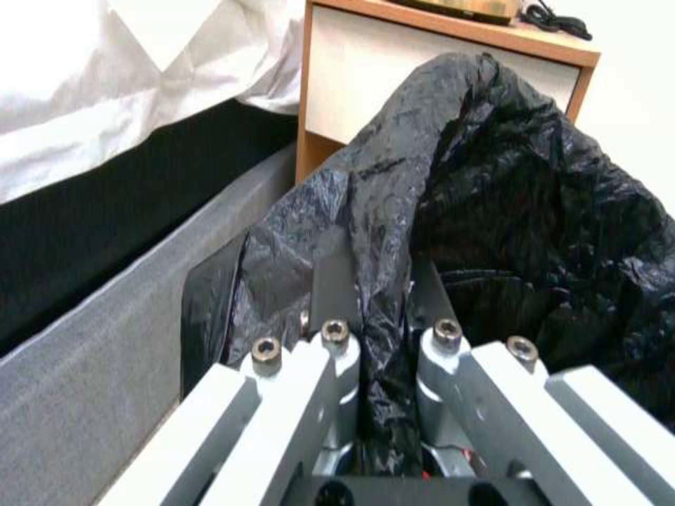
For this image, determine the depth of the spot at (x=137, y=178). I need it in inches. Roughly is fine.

16 in

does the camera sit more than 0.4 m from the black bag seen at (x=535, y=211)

no

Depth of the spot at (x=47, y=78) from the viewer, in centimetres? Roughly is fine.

24 cm

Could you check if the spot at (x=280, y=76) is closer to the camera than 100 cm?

yes

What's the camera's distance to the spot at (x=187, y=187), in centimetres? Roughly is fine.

49 cm

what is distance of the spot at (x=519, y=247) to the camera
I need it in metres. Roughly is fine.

0.18 m

